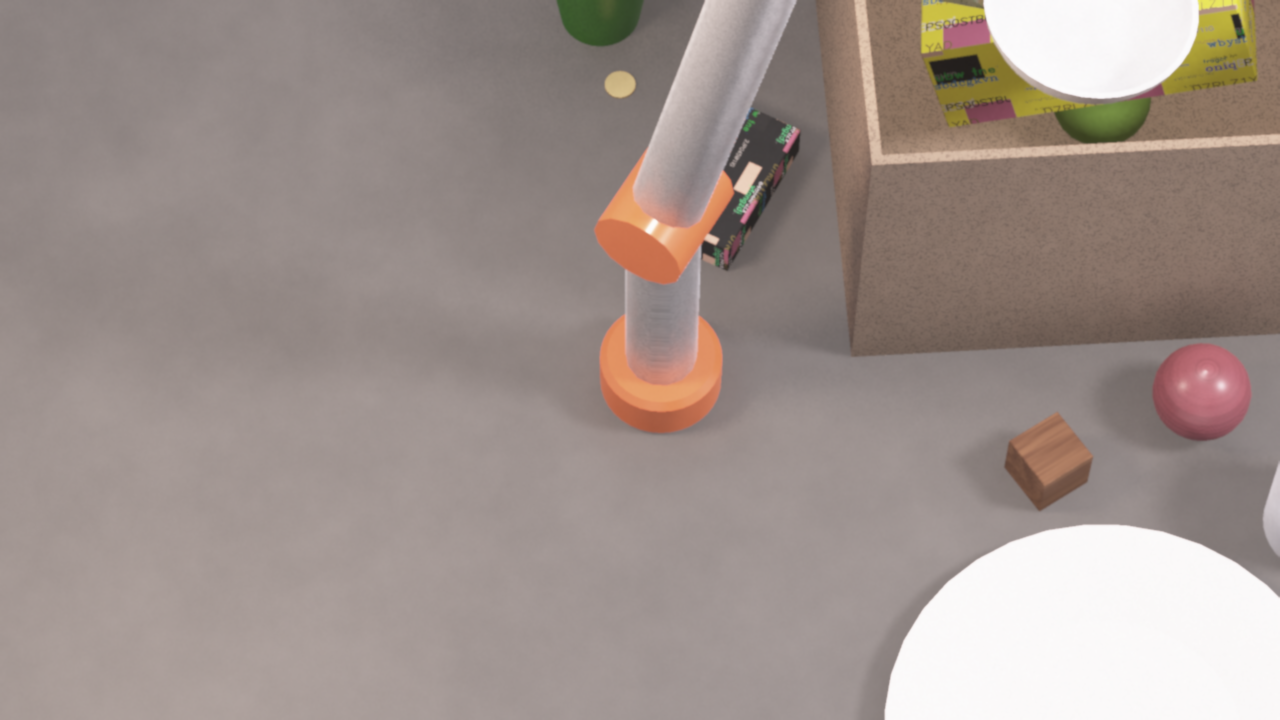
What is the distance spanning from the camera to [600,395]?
7.861ft

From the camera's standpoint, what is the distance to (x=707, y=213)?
7.253 ft

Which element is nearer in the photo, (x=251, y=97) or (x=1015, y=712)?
(x=1015, y=712)

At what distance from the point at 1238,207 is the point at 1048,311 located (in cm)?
14.6

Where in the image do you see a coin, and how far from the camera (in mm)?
(620, 84), 2495 mm

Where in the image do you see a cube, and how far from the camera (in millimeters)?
(1048, 461), 2338 millimeters

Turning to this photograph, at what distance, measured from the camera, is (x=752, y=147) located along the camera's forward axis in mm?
2446

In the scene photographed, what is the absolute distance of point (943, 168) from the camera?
2.22 metres

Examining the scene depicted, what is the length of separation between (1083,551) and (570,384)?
0.32m

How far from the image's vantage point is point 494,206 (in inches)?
96.70

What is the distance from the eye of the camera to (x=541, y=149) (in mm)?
2475

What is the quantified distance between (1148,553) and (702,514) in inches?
10.09

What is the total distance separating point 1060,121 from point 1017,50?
0.14 metres

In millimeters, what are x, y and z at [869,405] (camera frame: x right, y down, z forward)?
(134, 27, 2394)

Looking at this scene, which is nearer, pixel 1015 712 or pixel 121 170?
pixel 1015 712

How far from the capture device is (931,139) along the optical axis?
2.48 meters

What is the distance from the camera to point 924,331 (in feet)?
7.83

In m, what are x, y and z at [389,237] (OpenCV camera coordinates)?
(-0.150, -0.073, 2.446)
